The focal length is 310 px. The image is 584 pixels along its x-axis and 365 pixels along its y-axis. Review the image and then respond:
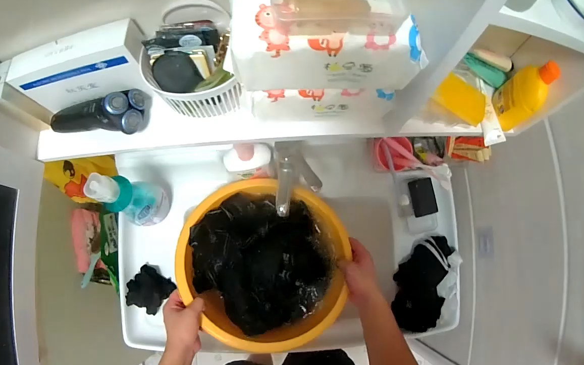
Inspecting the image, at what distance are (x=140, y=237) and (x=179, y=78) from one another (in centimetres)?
48.6

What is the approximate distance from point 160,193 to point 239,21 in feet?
1.712

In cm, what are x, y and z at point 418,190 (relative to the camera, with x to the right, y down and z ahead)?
(29.2, 1.9, 67.8)

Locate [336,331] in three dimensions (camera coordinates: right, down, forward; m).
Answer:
(0.115, 0.356, 0.688)

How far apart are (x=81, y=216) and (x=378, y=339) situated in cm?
98.0

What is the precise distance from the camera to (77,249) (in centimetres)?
85.4

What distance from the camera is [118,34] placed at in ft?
0.854

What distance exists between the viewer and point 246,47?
0.687 feet

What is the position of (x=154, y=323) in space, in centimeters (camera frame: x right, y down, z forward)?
(-31.7, 33.9, 63.4)

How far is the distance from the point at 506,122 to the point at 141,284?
0.766 meters

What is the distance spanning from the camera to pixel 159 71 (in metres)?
0.301

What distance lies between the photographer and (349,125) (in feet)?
1.229

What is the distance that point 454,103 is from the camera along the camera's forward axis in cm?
35.5

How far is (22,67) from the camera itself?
0.833 ft

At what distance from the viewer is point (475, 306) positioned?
602 millimetres

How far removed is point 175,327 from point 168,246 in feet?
0.837

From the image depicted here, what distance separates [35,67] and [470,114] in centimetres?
53.8

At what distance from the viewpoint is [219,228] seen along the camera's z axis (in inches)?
23.51
